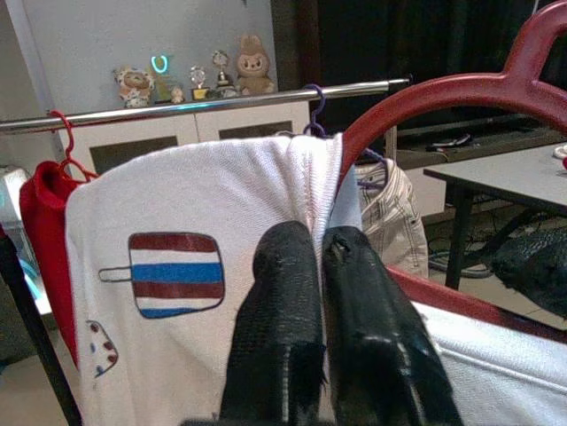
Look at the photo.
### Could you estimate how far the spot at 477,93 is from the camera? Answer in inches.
3.8 inches

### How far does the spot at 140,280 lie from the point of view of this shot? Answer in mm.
151 millimetres

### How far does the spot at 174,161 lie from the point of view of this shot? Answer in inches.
5.3 inches

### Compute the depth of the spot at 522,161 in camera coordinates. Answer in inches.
32.9 inches

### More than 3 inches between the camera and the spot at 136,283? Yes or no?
yes

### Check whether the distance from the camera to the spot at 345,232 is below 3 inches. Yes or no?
no

